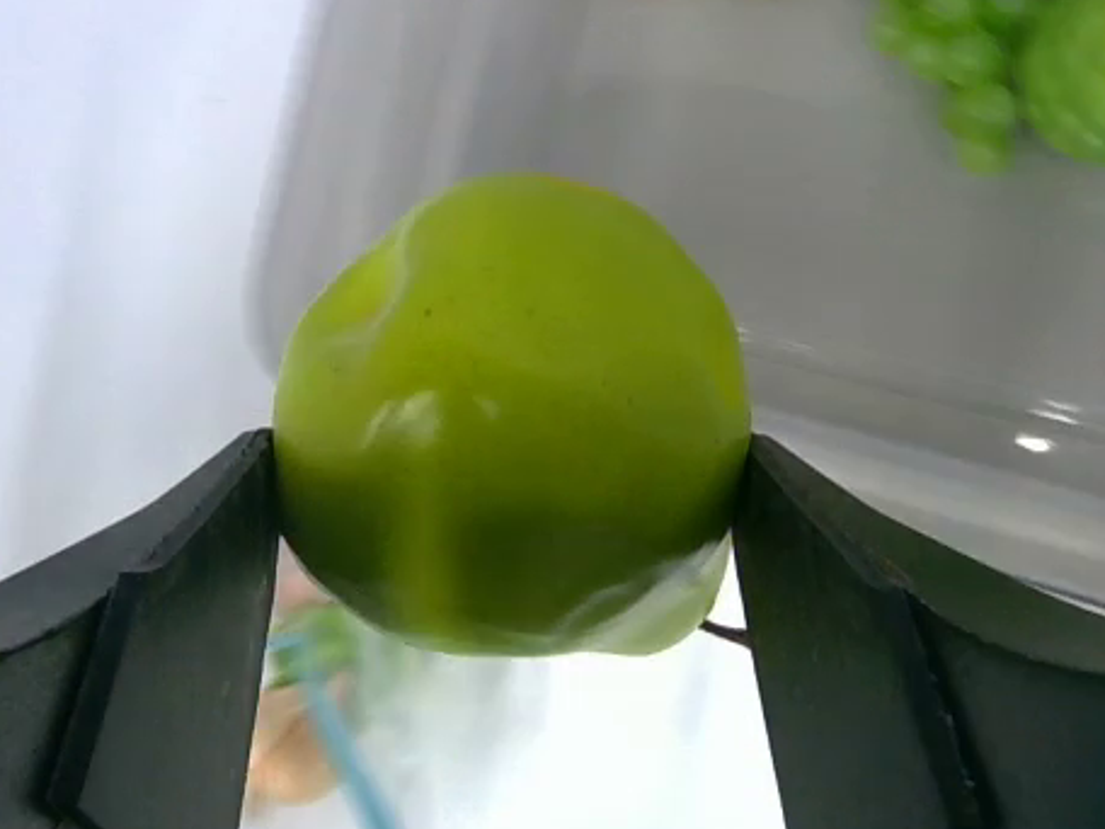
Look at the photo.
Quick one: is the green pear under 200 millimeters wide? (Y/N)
Y

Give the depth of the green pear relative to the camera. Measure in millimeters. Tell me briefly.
Approximately 114 millimeters.

